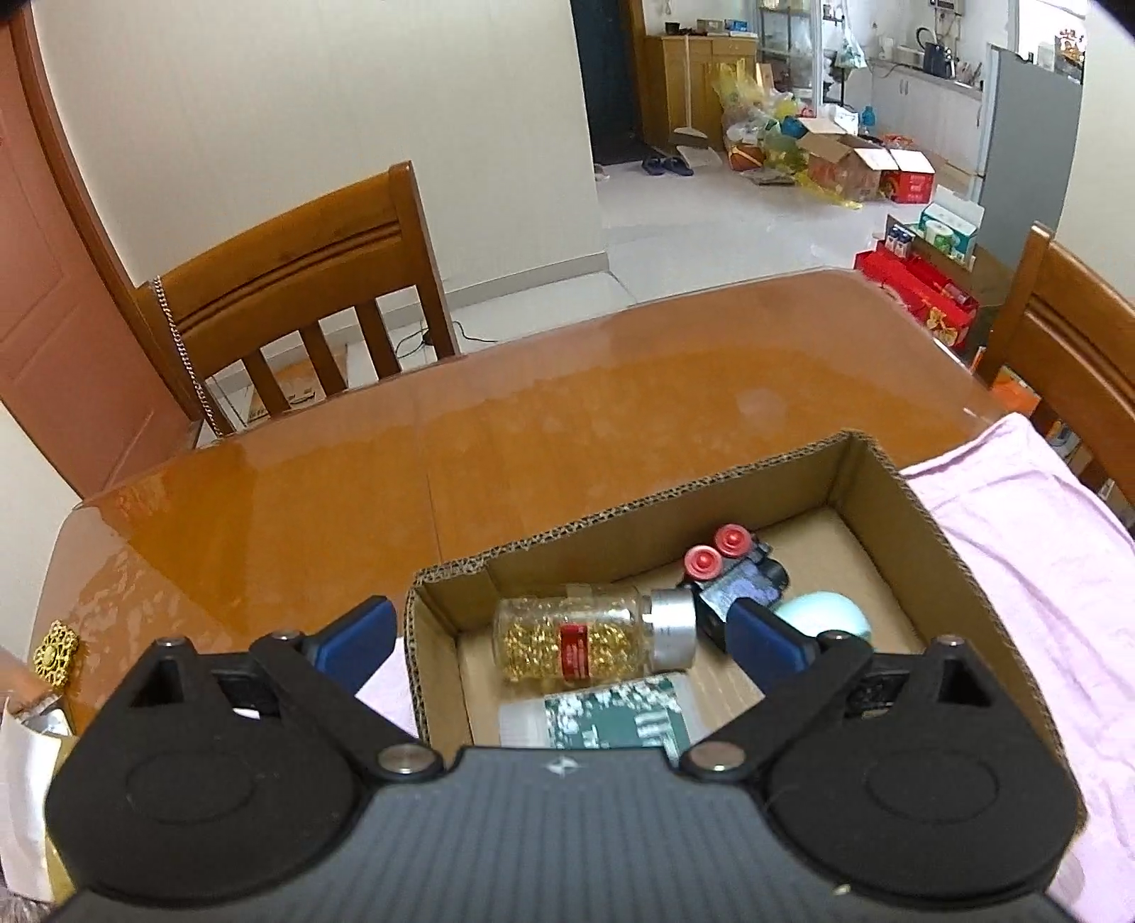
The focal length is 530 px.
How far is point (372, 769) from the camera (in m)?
0.054
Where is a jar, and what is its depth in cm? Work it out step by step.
Position in the image: (581, 636)
Opposite edges: (494, 634), (696, 634)
Size in the image = 696 - 494 = 202 px
Real size: about 9.0 cm
Depth = focal length * real size / size in the image = 530 * 9.0 / 202 = 23.6 cm
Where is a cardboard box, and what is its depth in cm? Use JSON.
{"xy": [908, 184], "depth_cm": 227.2}
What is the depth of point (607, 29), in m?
2.642
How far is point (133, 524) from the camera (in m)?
0.387
